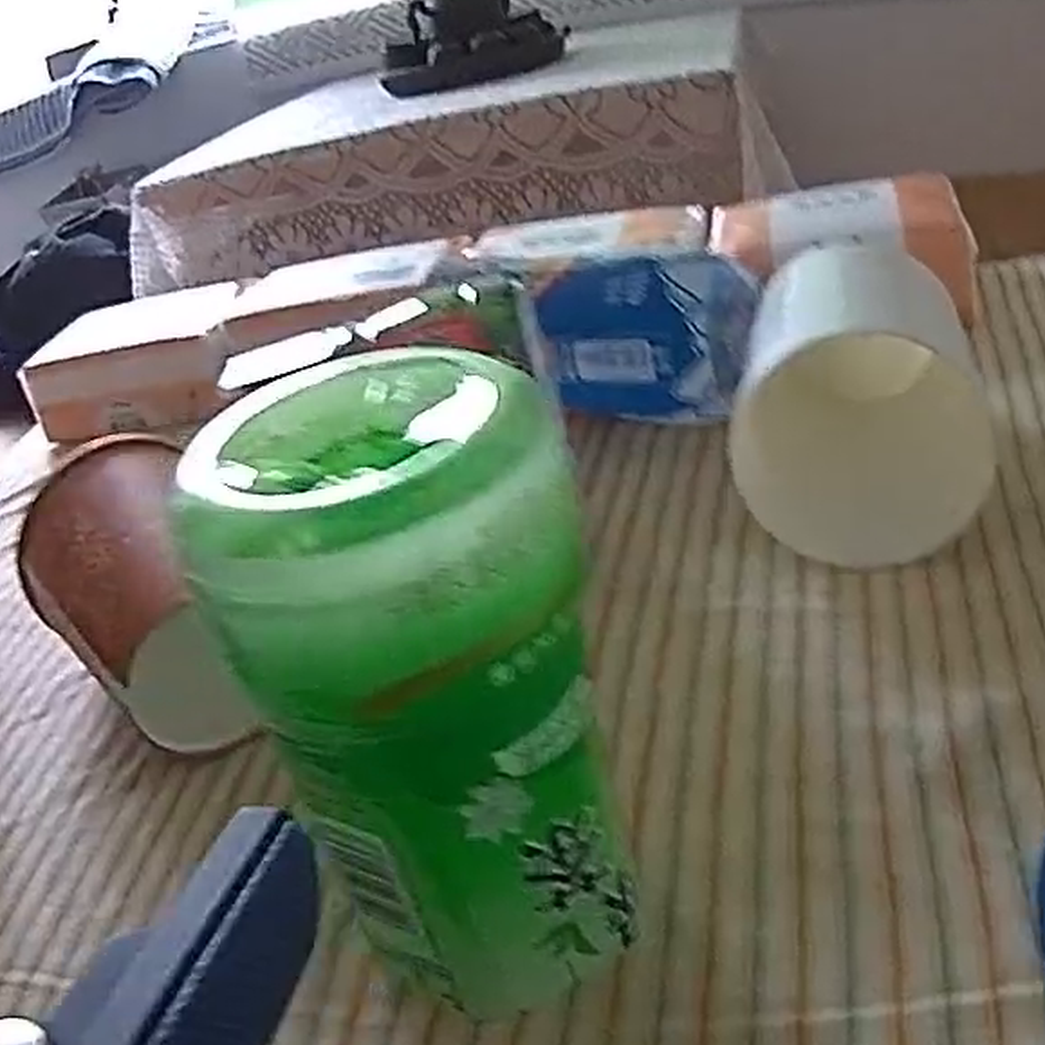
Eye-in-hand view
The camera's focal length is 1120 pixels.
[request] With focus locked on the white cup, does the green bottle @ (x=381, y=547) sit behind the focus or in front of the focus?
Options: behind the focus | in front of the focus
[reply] in front of the focus
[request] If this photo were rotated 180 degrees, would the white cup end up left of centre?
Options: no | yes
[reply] yes
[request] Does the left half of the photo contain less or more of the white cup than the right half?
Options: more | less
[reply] less
